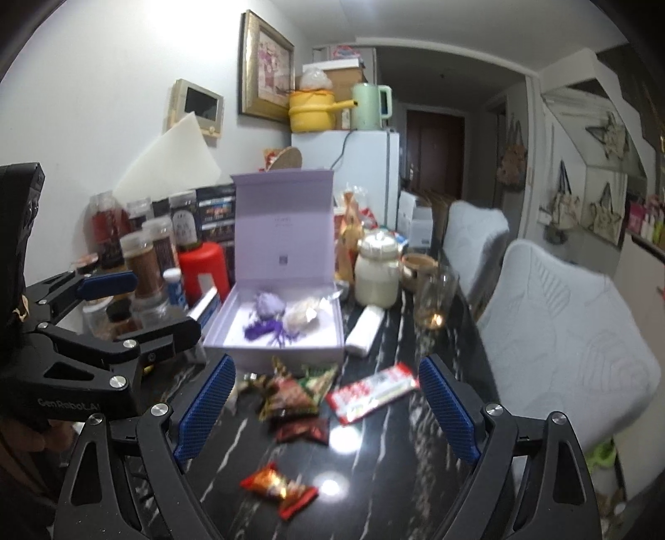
To place the red-orange snack packet near 266,482 at the white jar near 377,265, the robot would have to move it horizontally to the right in the image.
The long red-white packet near 363,396 reaches the lilac box near 285,235 after moving, by the camera's directions, 0.143 meters to the left, 0.265 meters up and 0.211 meters forward.
the white jar near 377,265 is the destination; in depth from the camera, the long red-white packet near 363,396 goes farther
